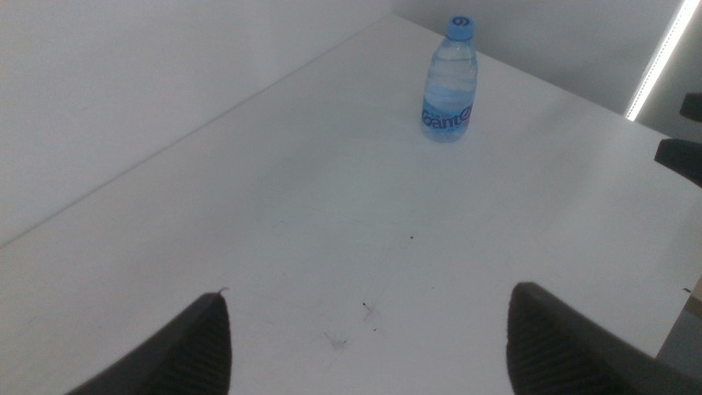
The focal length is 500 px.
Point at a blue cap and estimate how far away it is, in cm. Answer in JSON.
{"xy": [462, 25], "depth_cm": 56.3}
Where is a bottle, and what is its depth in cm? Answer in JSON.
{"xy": [452, 76], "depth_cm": 59.2}
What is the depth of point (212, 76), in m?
0.670
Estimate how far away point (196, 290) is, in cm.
54.1
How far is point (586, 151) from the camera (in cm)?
66.1
